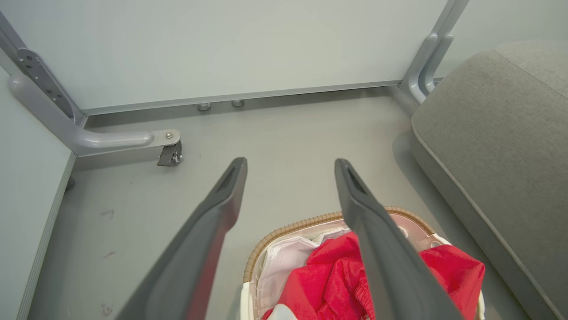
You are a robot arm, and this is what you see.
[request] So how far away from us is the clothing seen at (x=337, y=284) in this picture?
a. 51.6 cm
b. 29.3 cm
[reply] b.
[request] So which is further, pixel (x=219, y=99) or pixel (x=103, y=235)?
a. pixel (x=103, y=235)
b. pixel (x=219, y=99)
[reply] b.
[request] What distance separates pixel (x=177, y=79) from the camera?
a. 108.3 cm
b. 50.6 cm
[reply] b.
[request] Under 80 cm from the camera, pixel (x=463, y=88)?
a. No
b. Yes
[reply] b.
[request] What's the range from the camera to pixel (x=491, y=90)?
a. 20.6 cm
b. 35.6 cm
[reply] b.
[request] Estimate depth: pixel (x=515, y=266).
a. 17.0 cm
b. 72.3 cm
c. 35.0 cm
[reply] c.
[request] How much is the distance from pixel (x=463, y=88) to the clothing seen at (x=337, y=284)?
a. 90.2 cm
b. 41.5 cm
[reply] b.
